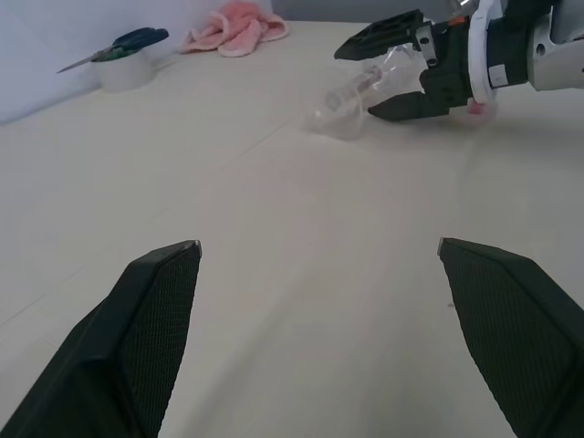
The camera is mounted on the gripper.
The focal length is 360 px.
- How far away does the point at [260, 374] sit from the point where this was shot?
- approx. 18 cm
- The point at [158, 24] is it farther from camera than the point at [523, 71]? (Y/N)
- Y
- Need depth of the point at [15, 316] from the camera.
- approx. 23 cm
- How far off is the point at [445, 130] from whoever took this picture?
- approx. 33 cm
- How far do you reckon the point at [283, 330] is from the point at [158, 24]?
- approx. 66 cm
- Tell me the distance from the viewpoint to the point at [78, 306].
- approx. 23 cm
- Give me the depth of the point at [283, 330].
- approx. 20 cm
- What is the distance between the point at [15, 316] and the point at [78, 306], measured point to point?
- approx. 4 cm
